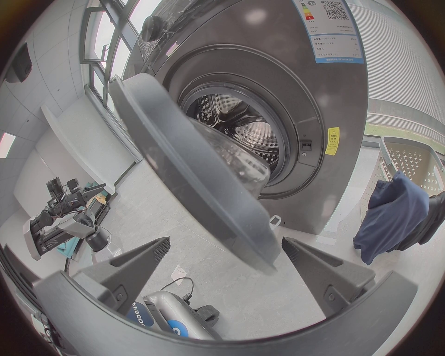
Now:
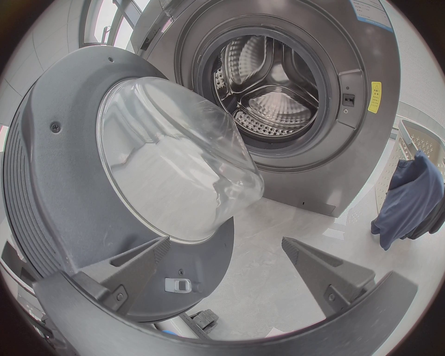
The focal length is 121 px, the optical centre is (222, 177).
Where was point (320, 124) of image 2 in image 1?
[283, 165]
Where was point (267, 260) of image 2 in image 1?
[252, 274]
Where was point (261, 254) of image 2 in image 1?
[247, 269]
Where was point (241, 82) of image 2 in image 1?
[227, 112]
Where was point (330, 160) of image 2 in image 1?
[297, 192]
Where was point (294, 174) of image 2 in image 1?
[270, 201]
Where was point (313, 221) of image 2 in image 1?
[296, 239]
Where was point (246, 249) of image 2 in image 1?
[234, 264]
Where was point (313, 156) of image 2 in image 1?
[282, 188]
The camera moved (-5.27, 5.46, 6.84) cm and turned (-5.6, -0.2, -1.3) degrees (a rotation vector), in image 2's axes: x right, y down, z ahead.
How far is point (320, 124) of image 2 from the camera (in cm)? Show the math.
Match in image 1: (283, 165)
Lens distortion: too large to triangulate
Estimated depth ≈ 18.5 cm
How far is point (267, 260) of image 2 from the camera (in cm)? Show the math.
Match in image 1: (252, 274)
Lens distortion: too large to triangulate
Estimated depth ≈ 40.9 cm
